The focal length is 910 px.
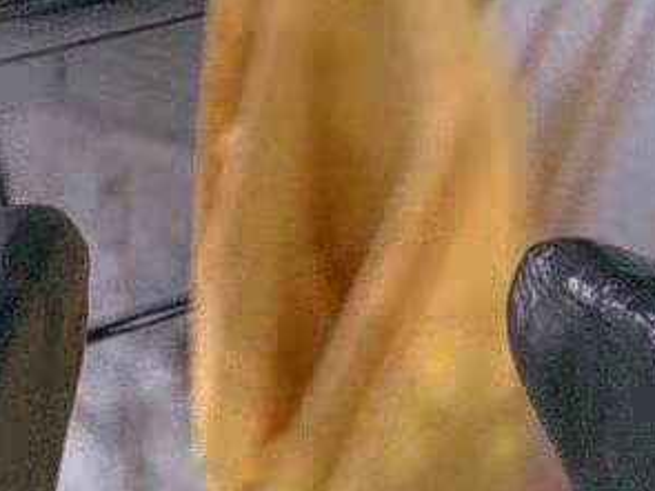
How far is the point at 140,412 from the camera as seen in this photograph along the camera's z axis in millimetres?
911

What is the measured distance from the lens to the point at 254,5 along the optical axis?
1.350 feet

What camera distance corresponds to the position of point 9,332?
72 mm

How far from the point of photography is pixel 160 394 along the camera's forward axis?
3.048 feet

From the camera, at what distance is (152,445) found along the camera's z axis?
88.9cm

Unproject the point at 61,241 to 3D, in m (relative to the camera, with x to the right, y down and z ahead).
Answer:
(-0.027, 0.000, 0.091)

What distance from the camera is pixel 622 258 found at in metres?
0.092

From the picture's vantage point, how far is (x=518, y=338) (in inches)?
4.19

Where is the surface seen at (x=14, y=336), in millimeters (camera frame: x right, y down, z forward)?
(-25, 7, 72)

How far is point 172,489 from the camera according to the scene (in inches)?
34.00

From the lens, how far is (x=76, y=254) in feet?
0.318

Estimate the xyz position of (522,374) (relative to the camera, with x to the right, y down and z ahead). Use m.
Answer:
(0.022, 0.015, 0.106)
